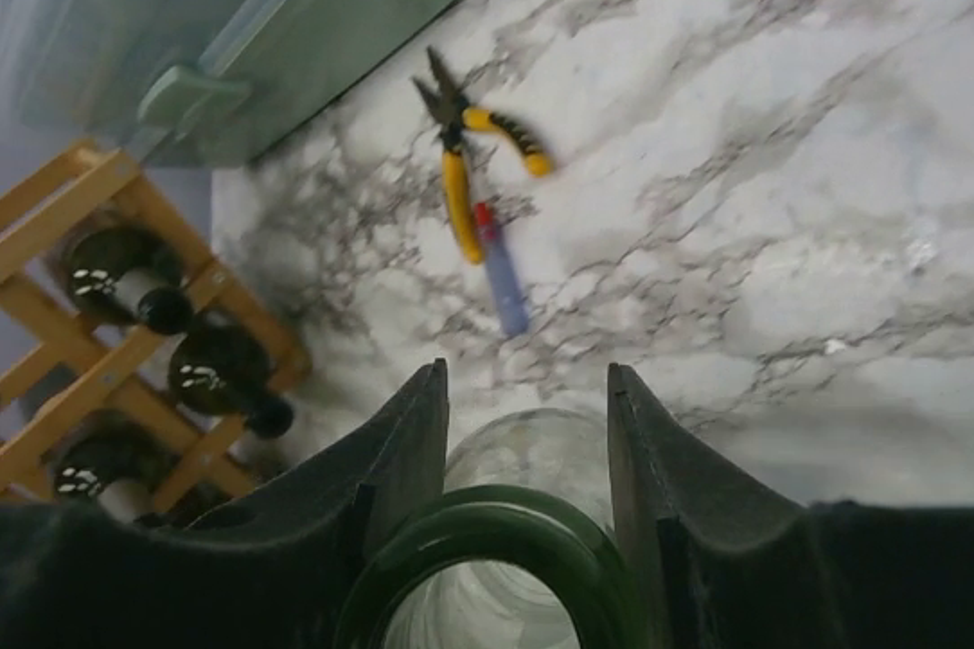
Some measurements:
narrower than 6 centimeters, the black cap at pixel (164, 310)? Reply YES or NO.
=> YES
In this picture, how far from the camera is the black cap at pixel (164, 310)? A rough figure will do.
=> approximately 42 centimeters
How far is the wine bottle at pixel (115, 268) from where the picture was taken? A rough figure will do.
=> approximately 47 centimeters
